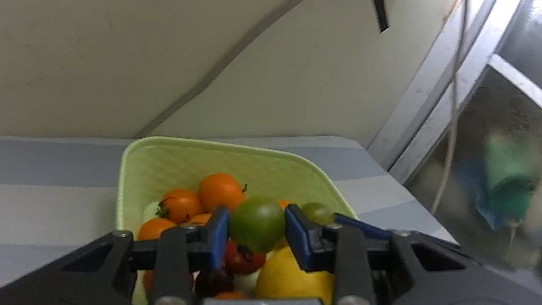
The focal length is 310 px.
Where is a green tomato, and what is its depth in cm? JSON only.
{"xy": [257, 221], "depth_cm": 13.4}
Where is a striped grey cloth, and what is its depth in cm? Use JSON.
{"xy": [5, 206], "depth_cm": 16.7}
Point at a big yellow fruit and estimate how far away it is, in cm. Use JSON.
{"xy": [280, 276], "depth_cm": 16.6}
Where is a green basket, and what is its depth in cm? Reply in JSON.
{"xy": [155, 166], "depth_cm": 22.7}
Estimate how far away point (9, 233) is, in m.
0.153
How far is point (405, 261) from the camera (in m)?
0.073
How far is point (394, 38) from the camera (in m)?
0.411
